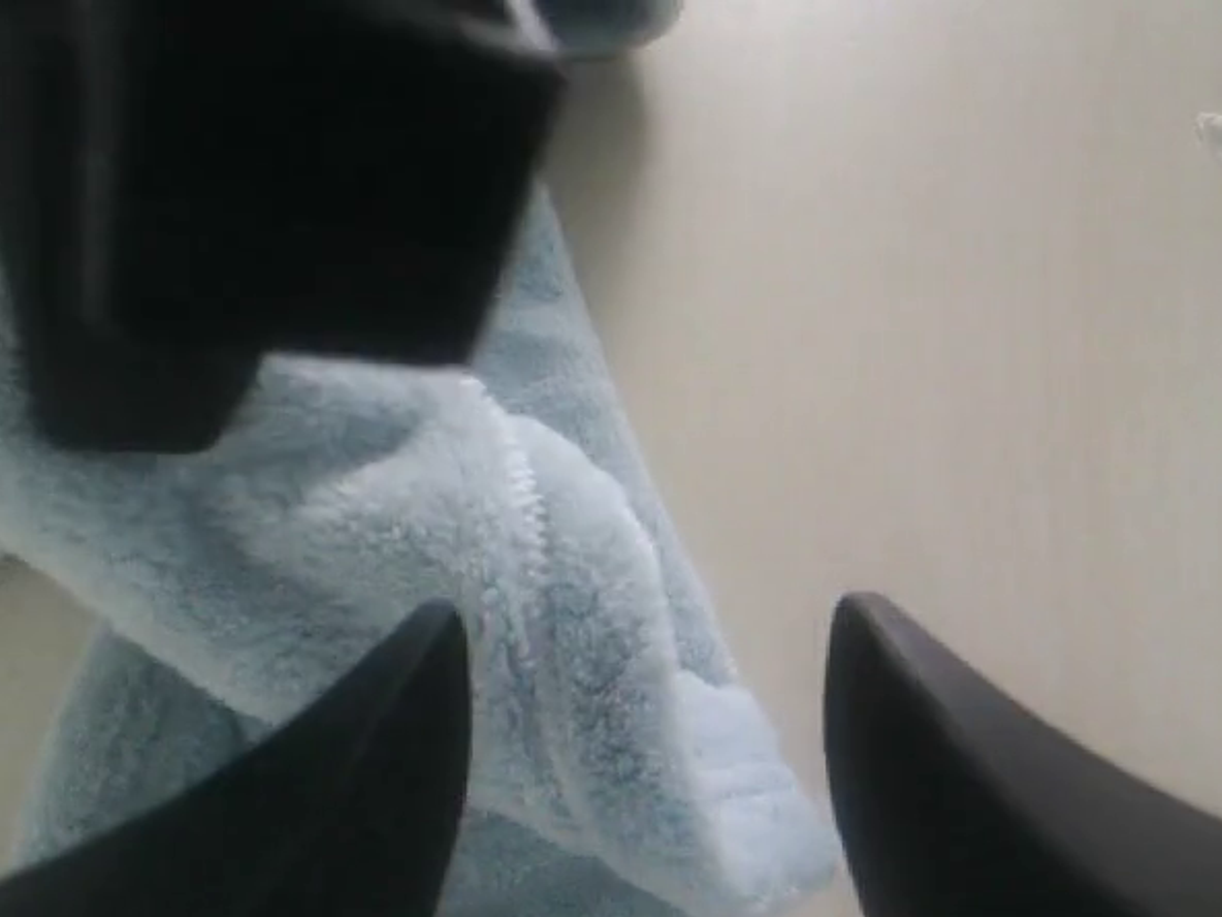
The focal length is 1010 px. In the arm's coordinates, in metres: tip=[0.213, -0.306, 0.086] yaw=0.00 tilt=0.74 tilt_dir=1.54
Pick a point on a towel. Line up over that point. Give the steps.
Towel: at (640, 825)
Where the gripper would land: (640, 782)
Gap right in the image ≈ -0.001 m
Gap up in the image ≈ -0.010 m
Image right, in the arm's axes = (cos(yaw), sin(yaw)) = (cos(0.00), sin(0.00)) = (1.000, 0.000)
Image up, in the arm's axes = (-sin(yaw), cos(yaw)) = (0.000, 1.000)
Move = gap right × image right + gap up × image up = -0.001 × (1.000, 0.000) + (-0.010) × (0.000, 1.000) = (-0.001, -0.010) m
Goal = tip + move = (0.213, -0.306) + (-0.001, -0.010) = (0.212, -0.316) m
Length of the move = √((-0.001)² + (-0.010)²) = 0.010 m
Lined up before the move (within 0.02 m)? 0.010 < 0.02, so yes
